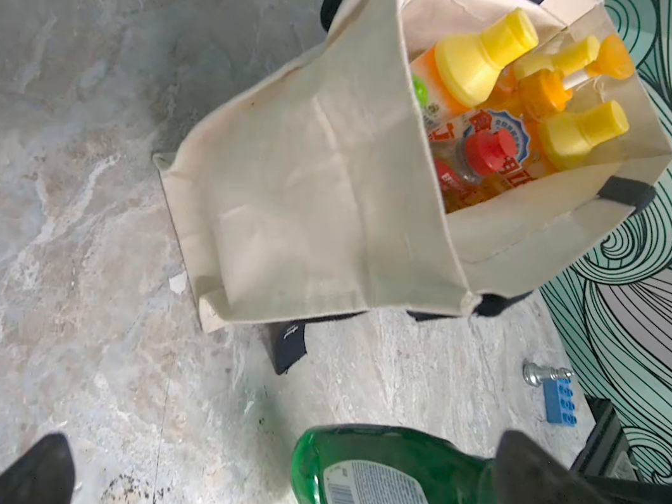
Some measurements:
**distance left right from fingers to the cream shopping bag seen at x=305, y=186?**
right: 13 millimetres

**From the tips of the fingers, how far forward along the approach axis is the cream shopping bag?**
149 millimetres

